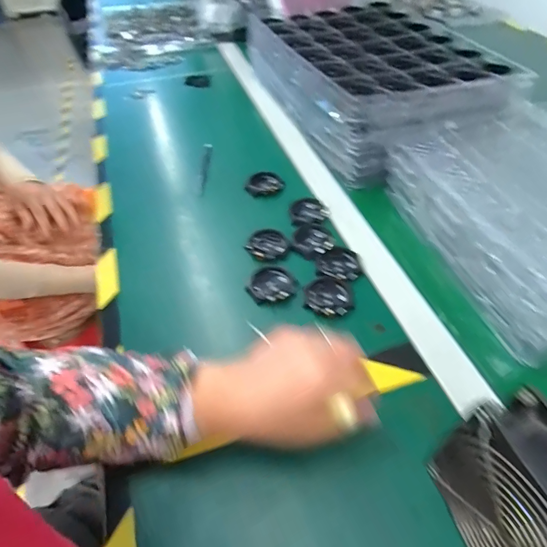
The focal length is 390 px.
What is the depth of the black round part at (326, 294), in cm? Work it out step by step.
Edge pixels: (303, 298), (353, 298)
Actual size ≈ 5.4 cm
Apparent size = 353 − 303 = 50 px
Depth = focal length × actual size / apparent size = 390 × 5.4 / 50 = 42.1 cm
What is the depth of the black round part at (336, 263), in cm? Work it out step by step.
Edge pixels: (315, 263), (360, 263)
Actual size ≈ 5.4 cm
Apparent size = 360 − 315 = 45 px
Depth = focal length × actual size / apparent size = 390 × 5.4 / 45 = 46.8 cm
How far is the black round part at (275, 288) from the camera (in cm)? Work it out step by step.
Edge pixels: (245, 287), (297, 287)
Actual size ≈ 5.9 cm
Apparent size = 297 − 245 = 52 px
Depth = focal length × actual size / apparent size = 390 × 5.9 / 52 = 44.2 cm
